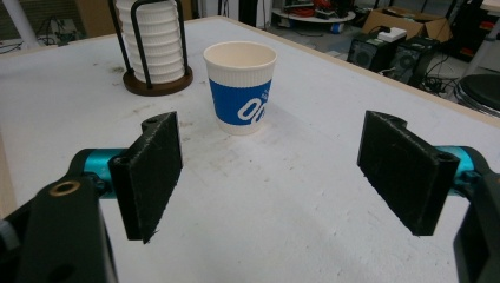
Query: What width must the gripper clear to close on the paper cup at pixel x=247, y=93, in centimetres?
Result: 6.4 centimetres
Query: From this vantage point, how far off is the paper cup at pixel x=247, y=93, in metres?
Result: 0.273 metres
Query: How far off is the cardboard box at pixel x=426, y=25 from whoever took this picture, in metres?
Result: 2.062 metres
